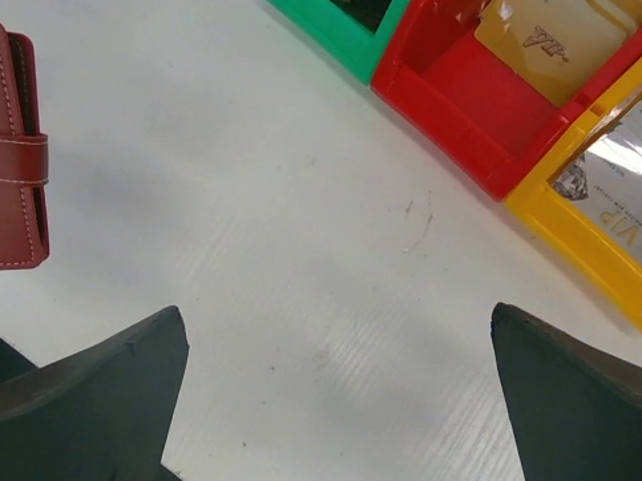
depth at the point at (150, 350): 12.2 cm.
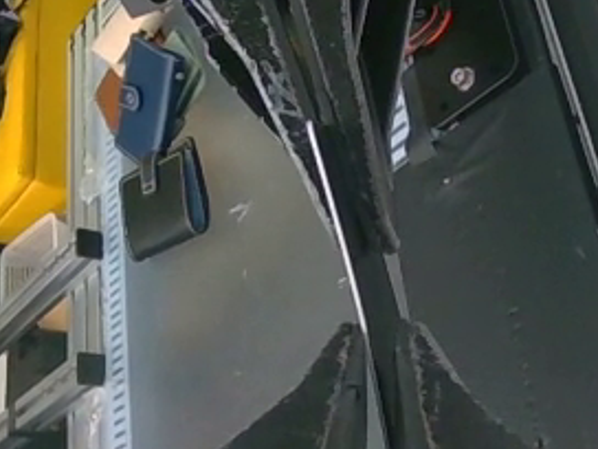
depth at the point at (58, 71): 247.7 cm.
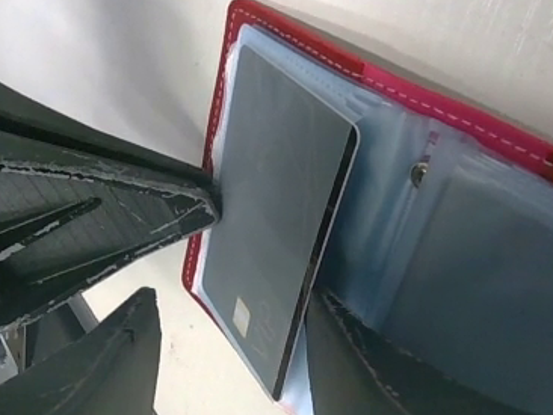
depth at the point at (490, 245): 11.5 cm.
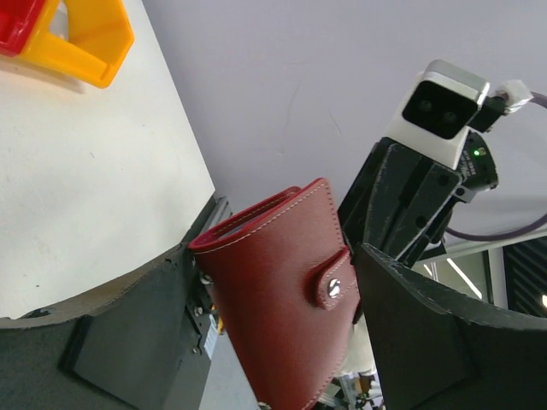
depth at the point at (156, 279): 10.5 cm.
